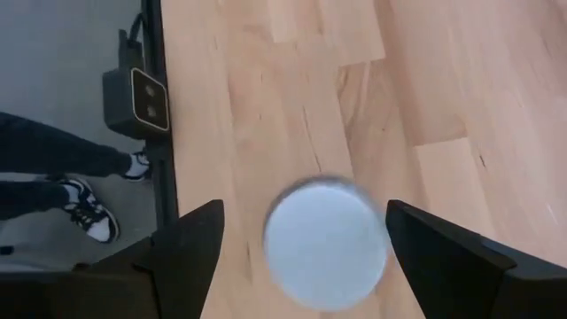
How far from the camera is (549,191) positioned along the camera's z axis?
0.208 metres

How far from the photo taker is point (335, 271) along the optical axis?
0.111m

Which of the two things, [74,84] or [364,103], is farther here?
[74,84]

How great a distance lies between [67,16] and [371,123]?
174.6 centimetres

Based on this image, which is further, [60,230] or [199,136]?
[60,230]

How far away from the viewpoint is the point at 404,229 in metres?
0.093

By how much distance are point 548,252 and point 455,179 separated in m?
0.078

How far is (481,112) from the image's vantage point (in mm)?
223

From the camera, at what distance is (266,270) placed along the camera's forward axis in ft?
0.746

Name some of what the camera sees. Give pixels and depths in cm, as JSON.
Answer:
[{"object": "cap", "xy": [368, 257], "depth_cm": 11.1}]

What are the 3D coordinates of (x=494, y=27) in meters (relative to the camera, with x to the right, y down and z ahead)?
(0.175, -0.110, 0.232)

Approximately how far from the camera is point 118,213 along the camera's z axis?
1140mm

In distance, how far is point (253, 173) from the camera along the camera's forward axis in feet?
0.790

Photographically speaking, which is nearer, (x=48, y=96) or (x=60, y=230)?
(x=60, y=230)

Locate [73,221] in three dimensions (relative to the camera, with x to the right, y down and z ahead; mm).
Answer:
(-788, 229, 1079)

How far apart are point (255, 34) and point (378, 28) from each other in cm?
10.9

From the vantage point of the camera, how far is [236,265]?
0.759 feet

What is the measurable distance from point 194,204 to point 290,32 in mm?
174
